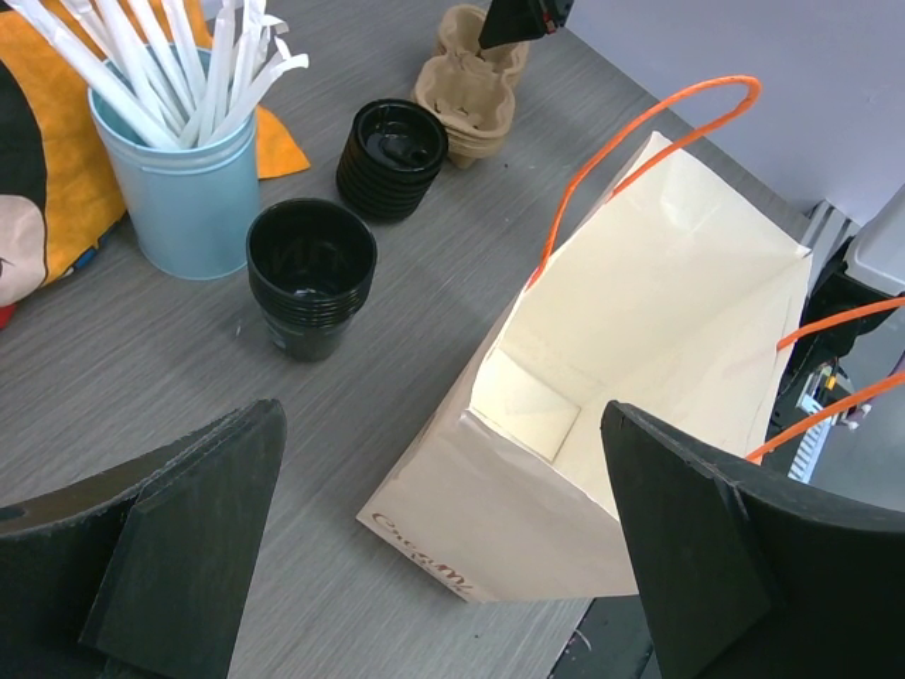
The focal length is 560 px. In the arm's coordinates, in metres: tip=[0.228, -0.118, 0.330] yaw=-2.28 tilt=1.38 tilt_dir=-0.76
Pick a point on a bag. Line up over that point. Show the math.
Bag: pixel (661, 310)
Spot straight below the gripper: (345, 560)
Offset right in the picture ≈ 0.191 m
Offset up in the picture ≈ 0.146 m
Picture right, in the arm's axes = (cos(yaw), sin(yaw)) = (cos(-2.28), sin(-2.28)) = (-0.651, -0.759)
Picture up, in the arm's axes = (-sin(yaw), cos(yaw)) = (0.759, -0.651)
Move = offset right × picture right + offset up × picture up = 0.191 × (-0.651, -0.759) + 0.146 × (0.759, -0.651) = (-0.014, -0.240) m
New position = tip + move = (0.228, -0.118) + (-0.014, -0.240) = (0.214, -0.358) m
Distance to move = √((-0.014)² + (-0.240)²) = 0.240 m
Lined up before moving (within 0.02 m)? 0.240 ≥ 0.02, so no
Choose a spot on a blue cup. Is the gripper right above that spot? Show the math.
Blue cup: pixel (193, 201)
Spot straight below the gripper: (345, 560)
Offset right in the picture ≈ -0.138 m
Offset up in the picture ≈ 0.228 m
Picture right, in the arm's axes = (cos(yaw), sin(yaw)) = (cos(-2.28), sin(-2.28)) = (-0.651, -0.759)
Picture up, in the arm's axes = (-sin(yaw), cos(yaw)) = (0.759, -0.651)
Move = offset right × picture right + offset up × picture up = -0.138 × (-0.651, -0.759) + 0.228 × (0.759, -0.651) = (0.263, -0.044) m
New position = tip + move = (0.228, -0.118) + (0.263, -0.044) = (0.491, -0.162) m
Distance to move = √(0.263² + (-0.044)²) = 0.267 m
Lined up (within 0.02 m)? 0.267 ≥ 0.02, so no
